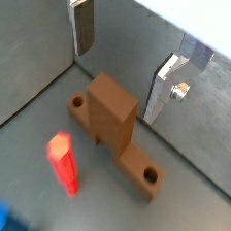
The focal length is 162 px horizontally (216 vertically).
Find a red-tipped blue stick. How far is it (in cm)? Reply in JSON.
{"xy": [64, 163], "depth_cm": 17.0}
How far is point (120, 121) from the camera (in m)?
0.183
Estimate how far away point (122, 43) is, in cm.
31.4
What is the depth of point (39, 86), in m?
0.328
